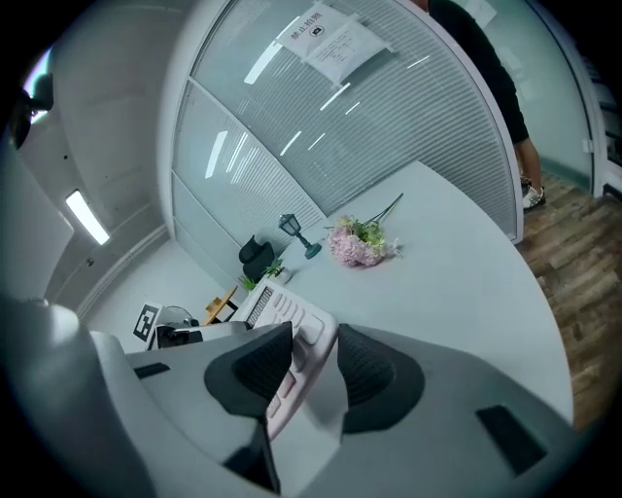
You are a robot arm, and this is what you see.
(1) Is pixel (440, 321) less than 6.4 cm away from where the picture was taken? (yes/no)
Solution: no
